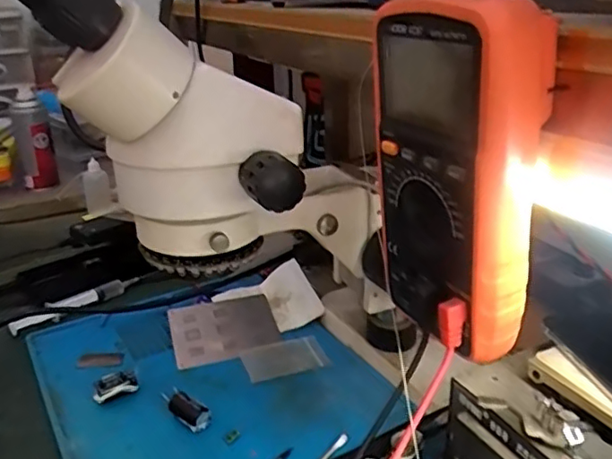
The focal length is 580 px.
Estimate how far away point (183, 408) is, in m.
0.452
